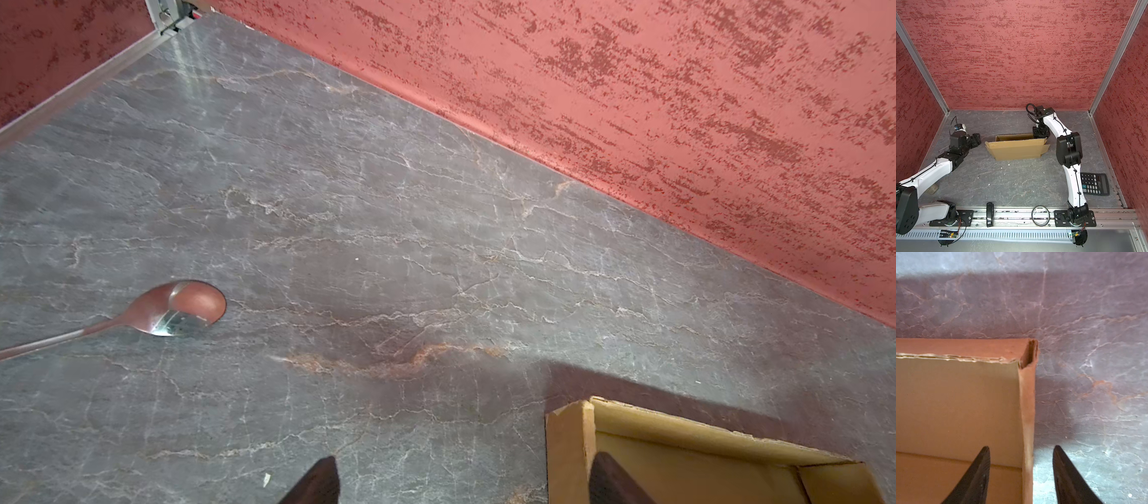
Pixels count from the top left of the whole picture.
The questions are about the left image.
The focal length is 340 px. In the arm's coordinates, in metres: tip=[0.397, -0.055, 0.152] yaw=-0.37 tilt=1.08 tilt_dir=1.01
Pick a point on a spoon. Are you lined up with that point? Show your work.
Spoon: at (181, 309)
Where the gripper would land if it went straight down: (380, 501)
Error right in the image ≈ -0.135 m
Error up in the image ≈ 0.096 m
Image right, in the arm's axes = (cos(yaw), sin(yaw)) = (cos(-0.37), sin(-0.37)) = (0.932, -0.362)
Image up, in the arm's axes = (-sin(yaw), cos(yaw)) = (0.362, 0.932)
Move = error right · image right + error up · image up = -0.135 · (0.932, -0.362) + 0.096 · (0.362, 0.932) = (-0.091, 0.138) m
Target = tip + move = (0.397, -0.055) + (-0.091, 0.138) = (0.306, 0.083) m
Distance to move = √((-0.091)² + 0.138²) = 0.165 m
Lined up (within 0.02 m)? 0.165 ≥ 0.02, so no
